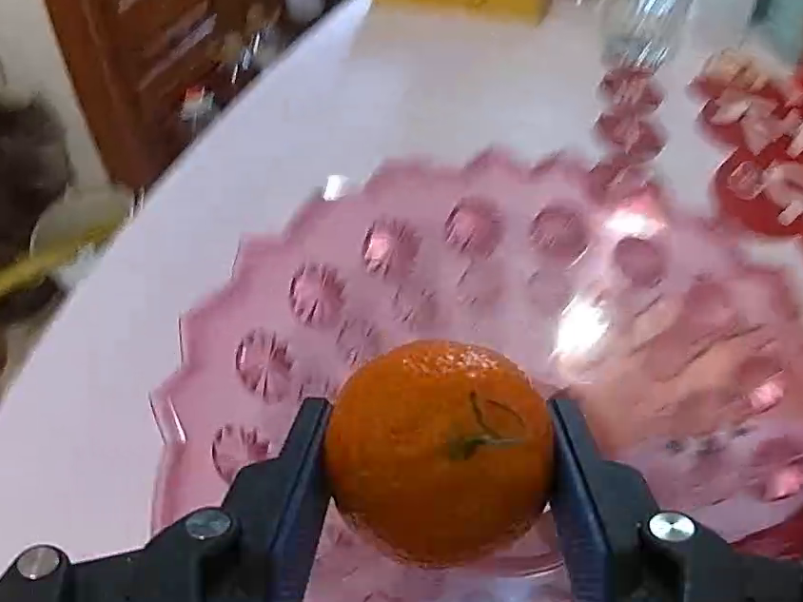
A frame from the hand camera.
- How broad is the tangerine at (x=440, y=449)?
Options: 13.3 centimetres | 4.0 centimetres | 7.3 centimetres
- 4.0 centimetres
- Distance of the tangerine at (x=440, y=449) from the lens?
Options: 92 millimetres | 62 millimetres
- 92 millimetres
